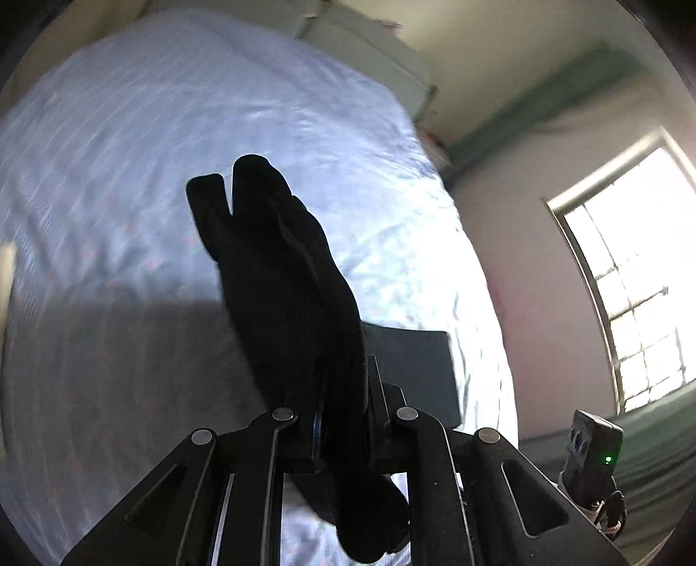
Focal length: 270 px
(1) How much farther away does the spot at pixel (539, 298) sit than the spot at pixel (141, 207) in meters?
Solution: 1.05
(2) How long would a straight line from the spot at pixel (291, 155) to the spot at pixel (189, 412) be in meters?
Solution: 0.49
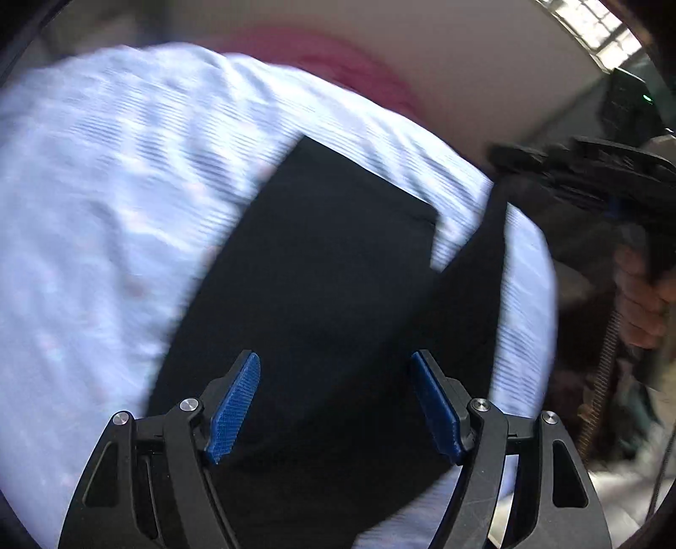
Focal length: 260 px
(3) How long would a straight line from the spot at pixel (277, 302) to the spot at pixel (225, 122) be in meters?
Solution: 0.20
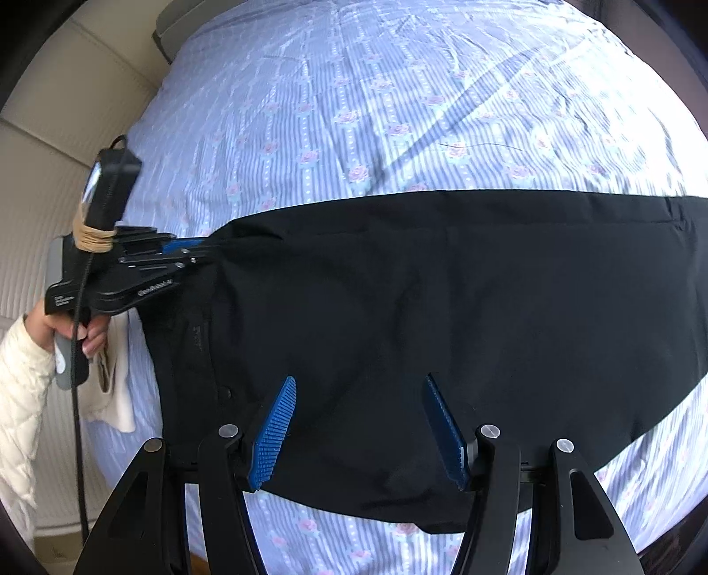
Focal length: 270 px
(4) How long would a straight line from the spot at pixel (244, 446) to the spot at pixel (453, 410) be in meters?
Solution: 0.07
